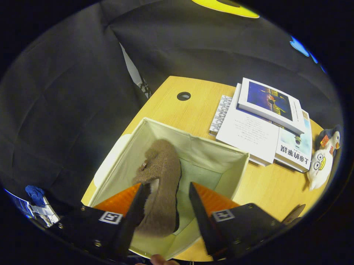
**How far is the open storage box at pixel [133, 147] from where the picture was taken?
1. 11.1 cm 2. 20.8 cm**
2

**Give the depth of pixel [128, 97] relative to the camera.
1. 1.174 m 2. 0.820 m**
2

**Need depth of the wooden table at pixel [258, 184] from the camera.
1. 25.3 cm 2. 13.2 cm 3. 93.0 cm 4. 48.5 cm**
1

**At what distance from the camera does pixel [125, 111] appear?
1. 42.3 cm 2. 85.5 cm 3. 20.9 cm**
2

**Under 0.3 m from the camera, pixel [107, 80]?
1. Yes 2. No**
2

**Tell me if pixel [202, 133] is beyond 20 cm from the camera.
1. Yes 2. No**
1

